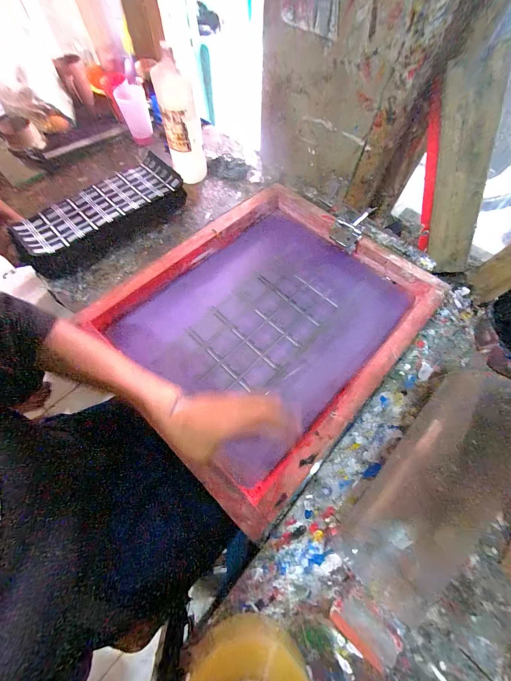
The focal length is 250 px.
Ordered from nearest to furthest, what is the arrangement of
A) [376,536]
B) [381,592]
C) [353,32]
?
[381,592]
[376,536]
[353,32]

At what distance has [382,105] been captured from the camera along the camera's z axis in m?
0.520

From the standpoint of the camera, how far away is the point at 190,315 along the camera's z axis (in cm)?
49.9

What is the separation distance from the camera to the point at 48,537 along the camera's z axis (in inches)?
11.98

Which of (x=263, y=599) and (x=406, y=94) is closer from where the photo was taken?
(x=263, y=599)

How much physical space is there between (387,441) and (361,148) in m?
0.645

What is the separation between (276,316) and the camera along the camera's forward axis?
1.661 feet

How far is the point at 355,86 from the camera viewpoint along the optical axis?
533mm

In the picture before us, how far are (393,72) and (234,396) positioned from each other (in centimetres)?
67.0

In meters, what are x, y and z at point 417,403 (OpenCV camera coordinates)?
(0.283, 0.110, 0.438)

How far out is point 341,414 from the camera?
0.390 meters

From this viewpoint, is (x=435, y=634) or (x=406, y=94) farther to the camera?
(x=406, y=94)

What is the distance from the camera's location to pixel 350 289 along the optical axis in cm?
53.0

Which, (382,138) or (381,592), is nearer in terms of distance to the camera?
(381,592)

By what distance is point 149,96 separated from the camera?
70.6cm

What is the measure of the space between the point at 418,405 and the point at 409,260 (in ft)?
0.938

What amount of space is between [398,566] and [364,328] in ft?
1.176

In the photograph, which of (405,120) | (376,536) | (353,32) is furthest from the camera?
(405,120)

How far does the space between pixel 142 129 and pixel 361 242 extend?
29.81 inches

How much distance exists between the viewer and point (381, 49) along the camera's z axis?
456 millimetres

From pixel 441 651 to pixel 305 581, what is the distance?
0.175 meters

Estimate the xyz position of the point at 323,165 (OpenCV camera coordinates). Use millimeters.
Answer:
(184, -471, 678)

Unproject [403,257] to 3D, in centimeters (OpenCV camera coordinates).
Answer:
(29.6, -16.5, 50.1)
